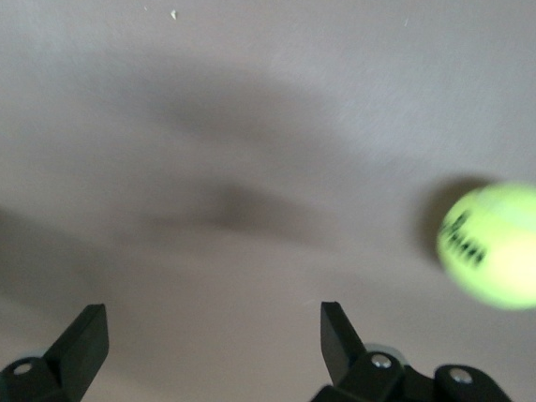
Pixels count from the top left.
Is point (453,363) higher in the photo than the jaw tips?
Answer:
No
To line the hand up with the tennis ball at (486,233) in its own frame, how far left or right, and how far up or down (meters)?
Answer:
Right: 0.142 m, up: 0.028 m
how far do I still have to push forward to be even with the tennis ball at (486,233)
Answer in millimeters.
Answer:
Approx. 27 mm
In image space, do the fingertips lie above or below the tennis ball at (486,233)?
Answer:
Below
